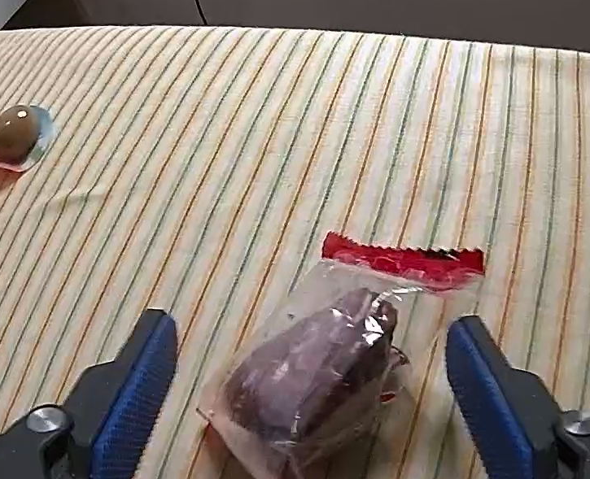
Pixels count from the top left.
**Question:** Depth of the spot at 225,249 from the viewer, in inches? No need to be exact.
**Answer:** roughly 6 in

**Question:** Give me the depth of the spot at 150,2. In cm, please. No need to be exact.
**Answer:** roughly 63 cm

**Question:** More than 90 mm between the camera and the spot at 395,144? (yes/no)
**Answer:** yes

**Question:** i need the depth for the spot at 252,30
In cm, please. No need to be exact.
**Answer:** roughly 22 cm

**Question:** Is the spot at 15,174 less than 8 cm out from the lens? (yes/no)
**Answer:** no

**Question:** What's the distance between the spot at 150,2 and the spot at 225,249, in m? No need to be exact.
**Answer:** roughly 0.61 m

